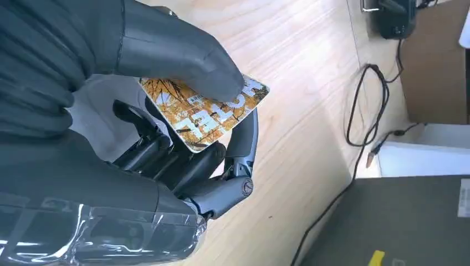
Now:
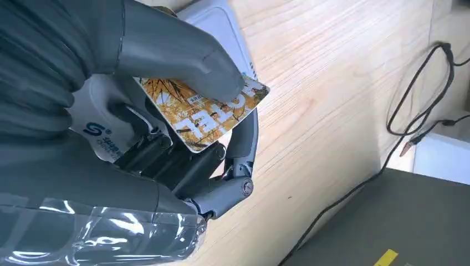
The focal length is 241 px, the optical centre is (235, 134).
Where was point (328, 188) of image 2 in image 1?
[307, 205]
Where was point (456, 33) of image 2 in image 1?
[379, 57]
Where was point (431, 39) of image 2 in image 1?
[360, 62]
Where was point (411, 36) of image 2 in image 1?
[344, 60]
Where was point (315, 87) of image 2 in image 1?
[272, 106]
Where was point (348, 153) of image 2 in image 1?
[317, 167]
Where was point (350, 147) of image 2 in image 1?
[317, 161]
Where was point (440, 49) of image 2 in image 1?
[370, 69]
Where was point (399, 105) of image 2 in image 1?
[351, 117]
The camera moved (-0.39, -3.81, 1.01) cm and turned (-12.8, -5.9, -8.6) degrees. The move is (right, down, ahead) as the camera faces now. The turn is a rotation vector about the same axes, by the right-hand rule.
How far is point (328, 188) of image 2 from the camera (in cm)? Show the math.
In image 1: (307, 205)
Lens distortion: small
With the camera's turn undone = (307, 205) rotated by (12.8, 5.9, 8.6) degrees = (324, 162)
Parallax in y = 162 - 188 = -26 px
Pixels from centre = 162 - 134 = 28 px
Depth = (focal length × move down - pixels from centre × move ahead) / parallax = (241 × (-3.81) - 28 × 1.01) / (-26) = (-918.21 - 28.28) / (-26) = -946.49 / (-26) = 36.4 cm
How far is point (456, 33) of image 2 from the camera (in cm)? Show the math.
In image 1: (379, 57)
Lens distortion: small
With the camera's turn undone = (379, 57) rotated by (12.8, 5.9, 8.6) degrees = (448, 13)
Parallax in y = 13 - 33 = -20 px
Pixels from centre = 13 - 134 = -121 px
Depth = (focal length × move down - pixels from centre × move ahead) / parallax = (241 × (-3.81) - (-121) × 1.01) / (-20) = (-918.21 - (-122.21)) / (-20) = -796 / (-20) = 39.8 cm
